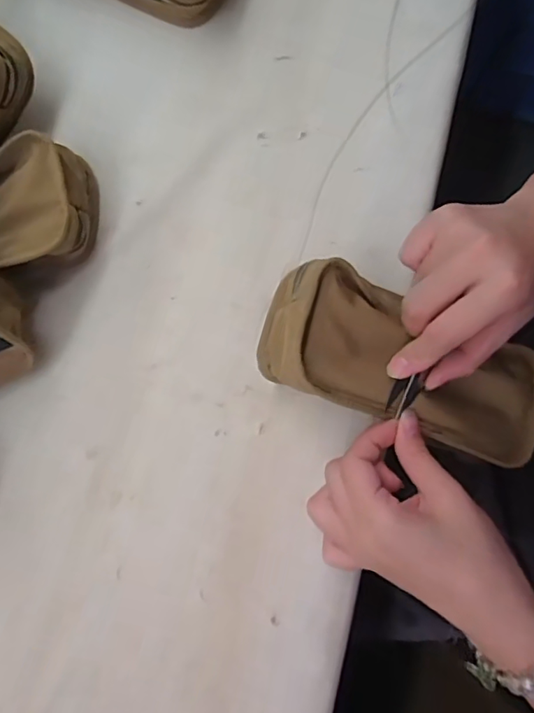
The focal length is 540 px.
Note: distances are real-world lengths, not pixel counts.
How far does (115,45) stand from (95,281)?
0.19 m

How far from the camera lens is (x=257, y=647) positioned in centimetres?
36.7

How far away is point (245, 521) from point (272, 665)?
89mm

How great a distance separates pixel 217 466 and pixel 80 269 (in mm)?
168

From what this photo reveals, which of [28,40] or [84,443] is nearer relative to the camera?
[84,443]

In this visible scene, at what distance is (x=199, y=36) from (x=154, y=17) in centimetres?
3.8

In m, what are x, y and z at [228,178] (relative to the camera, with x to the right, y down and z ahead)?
(-0.029, -0.134, 0.394)

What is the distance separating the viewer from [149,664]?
1.211ft

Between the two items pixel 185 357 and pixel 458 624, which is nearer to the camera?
pixel 458 624

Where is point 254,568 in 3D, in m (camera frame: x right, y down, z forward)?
(-0.009, 0.136, 0.369)

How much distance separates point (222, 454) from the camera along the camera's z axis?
1.217 ft

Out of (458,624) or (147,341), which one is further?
(147,341)

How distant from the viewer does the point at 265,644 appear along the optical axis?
0.37m

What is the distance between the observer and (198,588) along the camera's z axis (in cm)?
36.8

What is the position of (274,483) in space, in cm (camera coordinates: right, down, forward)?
(0.5, 8.2, 37.0)

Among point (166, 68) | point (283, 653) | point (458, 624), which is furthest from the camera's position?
point (166, 68)

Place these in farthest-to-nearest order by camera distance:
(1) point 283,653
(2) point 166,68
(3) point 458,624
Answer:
(2) point 166,68
(1) point 283,653
(3) point 458,624

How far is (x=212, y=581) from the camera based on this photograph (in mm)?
369

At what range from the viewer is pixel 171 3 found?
1.253ft

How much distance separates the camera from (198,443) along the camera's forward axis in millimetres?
371

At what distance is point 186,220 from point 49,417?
0.17 meters

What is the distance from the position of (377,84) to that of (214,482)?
321mm

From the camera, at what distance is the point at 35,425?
372mm
